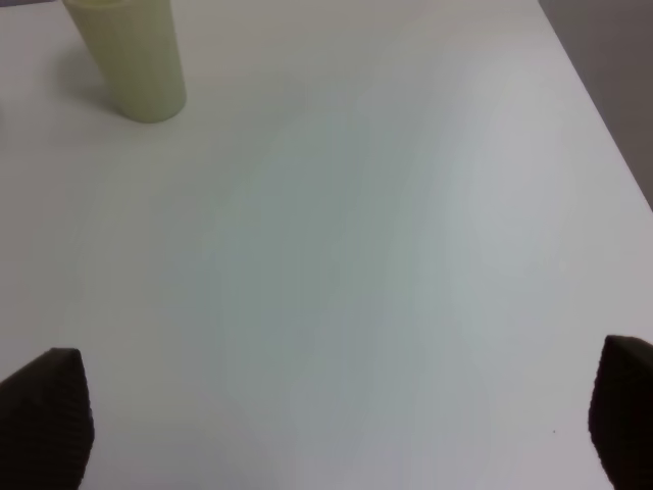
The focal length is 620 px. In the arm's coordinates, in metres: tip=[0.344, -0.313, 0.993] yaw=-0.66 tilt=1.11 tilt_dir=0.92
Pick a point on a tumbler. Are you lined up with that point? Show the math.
Tumbler: at (128, 56)
Where the gripper would land if lowered straight down: below the picture
Offset right in the picture ≈ -0.133 m
Offset up in the picture ≈ 0.333 m
Picture right, in the arm's axes = (cos(yaw), sin(yaw)) = (cos(-0.66), sin(-0.66)) = (0.790, -0.613)
Picture up, in the arm's axes = (-sin(yaw), cos(yaw)) = (0.613, 0.790)
Move = offset right × picture right + offset up × picture up = -0.133 × (0.790, -0.613) + 0.333 × (0.613, 0.790) = (0.099, 0.345) m
New position = tip + move = (0.344, -0.313) + (0.099, 0.345) = (0.443, 0.032) m
Distance to move = √(0.099² + 0.345²) = 0.359 m
Lined up (within 0.02 m)? 0.359 ≥ 0.02, so no
